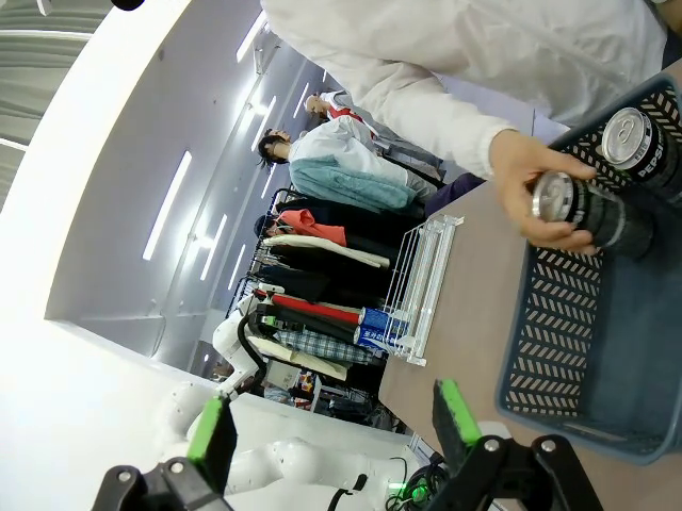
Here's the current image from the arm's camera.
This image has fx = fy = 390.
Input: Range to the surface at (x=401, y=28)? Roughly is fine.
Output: 17in
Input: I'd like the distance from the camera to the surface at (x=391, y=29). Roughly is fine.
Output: 17in
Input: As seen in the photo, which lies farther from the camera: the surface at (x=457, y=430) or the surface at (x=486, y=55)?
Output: the surface at (x=486, y=55)
